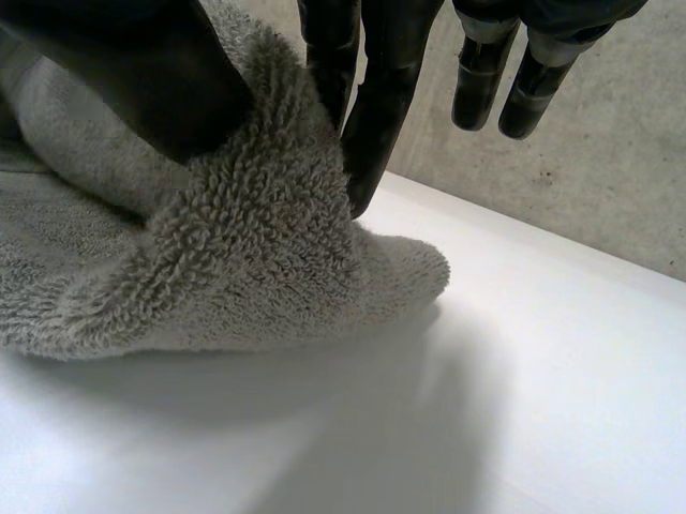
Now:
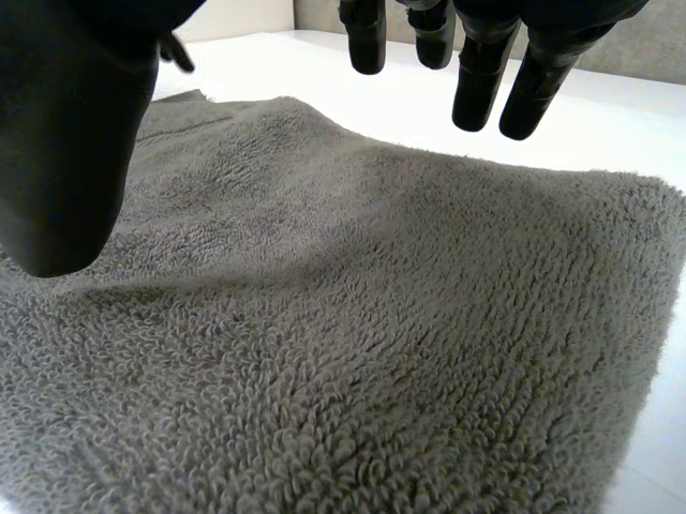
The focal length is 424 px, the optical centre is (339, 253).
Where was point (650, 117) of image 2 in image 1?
[446, 218]
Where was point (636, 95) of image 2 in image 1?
[440, 203]
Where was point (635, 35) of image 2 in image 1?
[442, 162]
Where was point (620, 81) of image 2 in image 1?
[432, 192]
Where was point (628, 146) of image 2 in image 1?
[428, 233]
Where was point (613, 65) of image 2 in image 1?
[429, 180]
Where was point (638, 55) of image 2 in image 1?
[444, 176]
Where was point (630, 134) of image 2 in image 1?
[431, 226]
